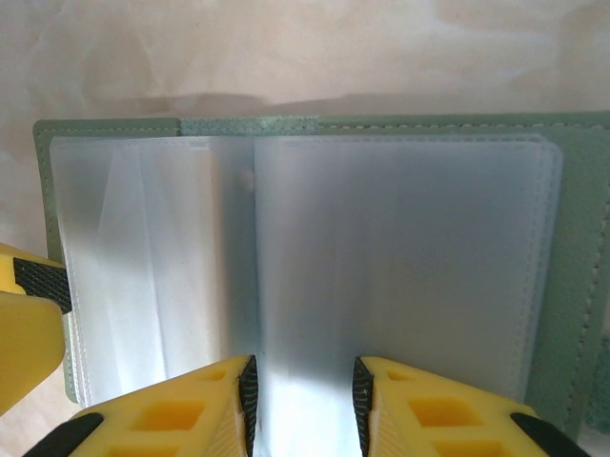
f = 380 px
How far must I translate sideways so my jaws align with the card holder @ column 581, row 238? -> It comes to 5.3 cm to the right.
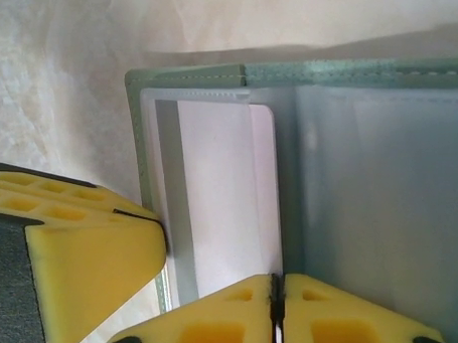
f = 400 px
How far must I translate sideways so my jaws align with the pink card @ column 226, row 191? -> It comes to 1.5 cm to the left.
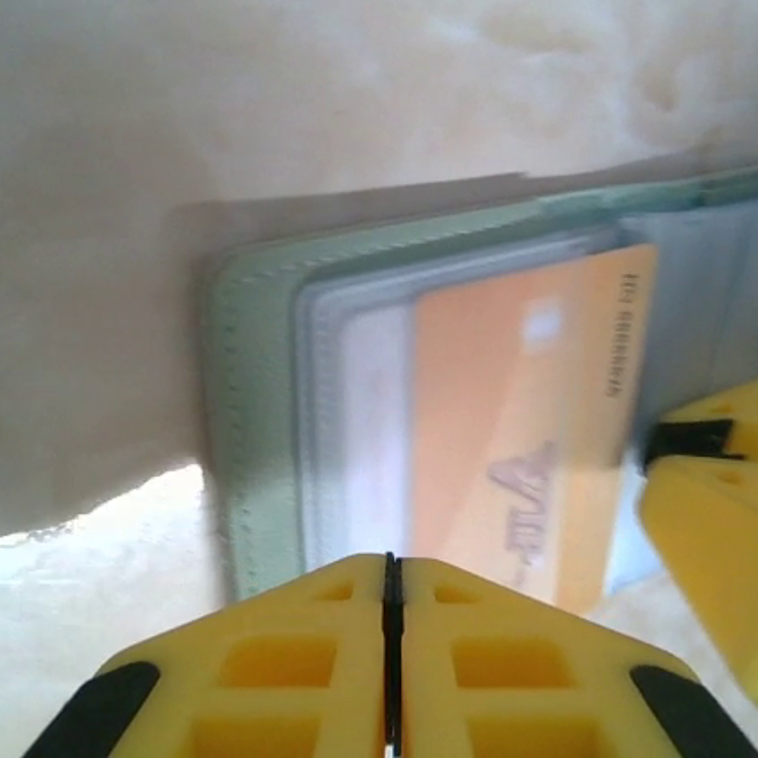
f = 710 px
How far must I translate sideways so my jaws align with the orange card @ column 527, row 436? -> It comes to 2.3 cm to the right.
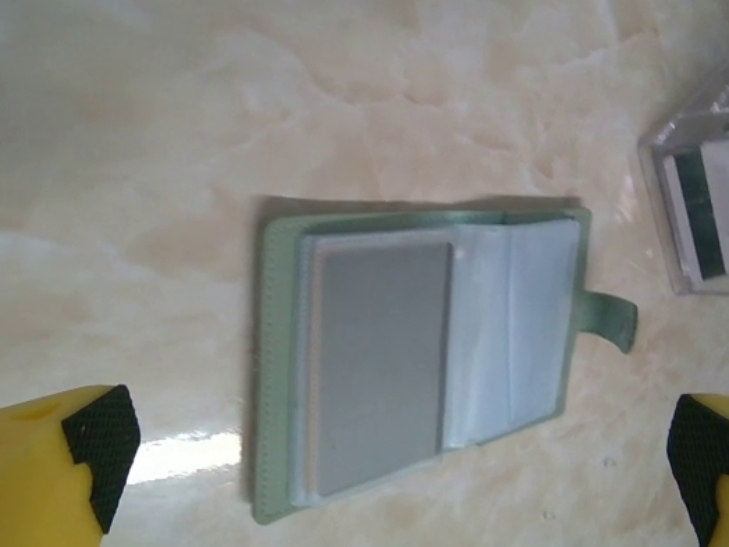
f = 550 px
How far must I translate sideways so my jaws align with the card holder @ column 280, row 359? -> It comes to 4.0 cm to the left.
